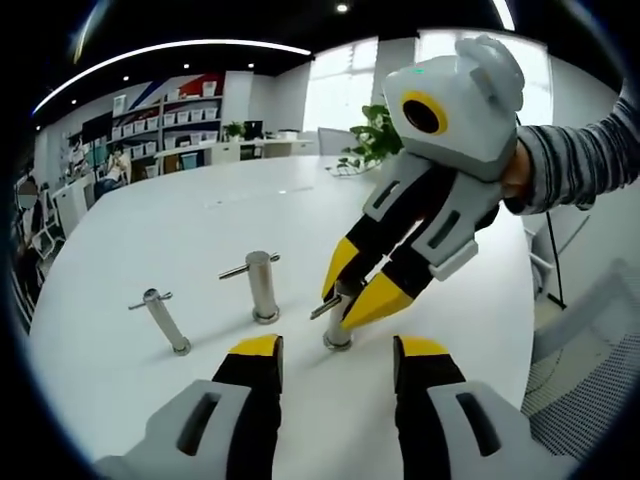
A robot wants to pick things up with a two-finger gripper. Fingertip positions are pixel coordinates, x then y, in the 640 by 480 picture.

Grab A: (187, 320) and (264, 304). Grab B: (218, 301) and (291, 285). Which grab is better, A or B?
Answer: B

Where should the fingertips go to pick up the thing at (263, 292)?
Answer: [[224, 312], [277, 271]]

